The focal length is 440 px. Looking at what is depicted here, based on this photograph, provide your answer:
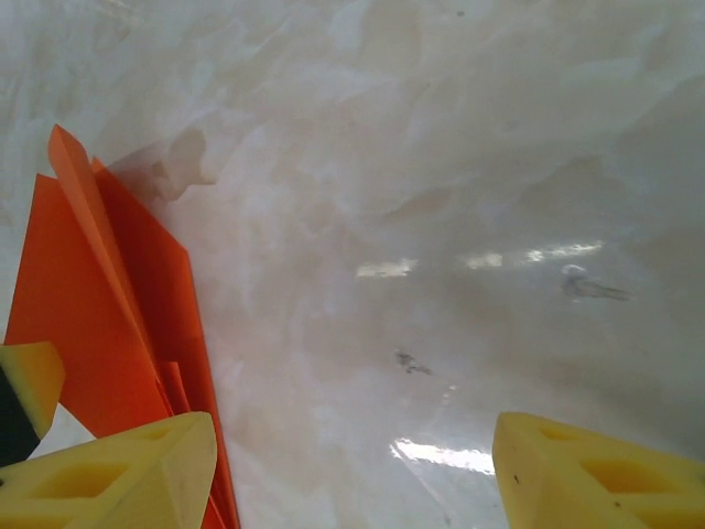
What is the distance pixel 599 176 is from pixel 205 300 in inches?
5.91

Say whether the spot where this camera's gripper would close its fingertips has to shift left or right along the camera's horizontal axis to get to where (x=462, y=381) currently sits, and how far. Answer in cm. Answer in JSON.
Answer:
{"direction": "right", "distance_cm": 3.0}

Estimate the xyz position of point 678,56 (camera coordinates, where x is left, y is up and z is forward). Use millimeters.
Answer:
(-69, 45, 92)

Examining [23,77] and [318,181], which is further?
[23,77]

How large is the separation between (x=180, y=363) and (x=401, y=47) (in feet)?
0.51

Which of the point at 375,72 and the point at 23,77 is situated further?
the point at 23,77

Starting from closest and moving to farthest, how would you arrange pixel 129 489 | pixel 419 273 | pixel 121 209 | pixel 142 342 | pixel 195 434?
pixel 129 489
pixel 195 434
pixel 419 273
pixel 142 342
pixel 121 209

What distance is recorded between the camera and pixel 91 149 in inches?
8.95

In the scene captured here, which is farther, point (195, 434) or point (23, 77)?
point (23, 77)

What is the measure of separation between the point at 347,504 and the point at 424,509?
3.0 cm

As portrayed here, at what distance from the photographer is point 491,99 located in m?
0.11

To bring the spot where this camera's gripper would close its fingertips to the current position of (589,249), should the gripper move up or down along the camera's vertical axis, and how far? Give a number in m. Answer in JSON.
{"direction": "up", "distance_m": 0.040}

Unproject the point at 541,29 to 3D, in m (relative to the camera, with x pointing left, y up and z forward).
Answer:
(-0.047, 0.059, 0.106)

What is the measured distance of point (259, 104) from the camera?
159 mm

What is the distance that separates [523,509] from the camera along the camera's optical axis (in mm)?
78

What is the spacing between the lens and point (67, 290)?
17.6cm

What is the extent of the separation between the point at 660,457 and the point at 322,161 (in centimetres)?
11.7

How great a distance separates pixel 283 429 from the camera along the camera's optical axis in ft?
0.53

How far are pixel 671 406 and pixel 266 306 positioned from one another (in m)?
0.12

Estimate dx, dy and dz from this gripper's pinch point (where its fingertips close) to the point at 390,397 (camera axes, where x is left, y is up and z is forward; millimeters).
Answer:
(-11, -5, 43)

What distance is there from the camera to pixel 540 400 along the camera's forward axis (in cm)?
11.1

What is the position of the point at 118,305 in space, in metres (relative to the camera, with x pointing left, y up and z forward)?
(0.101, -0.016, 0.185)

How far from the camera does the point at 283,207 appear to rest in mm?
156

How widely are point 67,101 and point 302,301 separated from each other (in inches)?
7.67

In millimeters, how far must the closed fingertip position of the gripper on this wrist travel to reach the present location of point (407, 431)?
46

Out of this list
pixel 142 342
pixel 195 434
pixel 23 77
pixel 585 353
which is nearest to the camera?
pixel 195 434

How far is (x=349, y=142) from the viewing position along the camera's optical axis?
0.14m
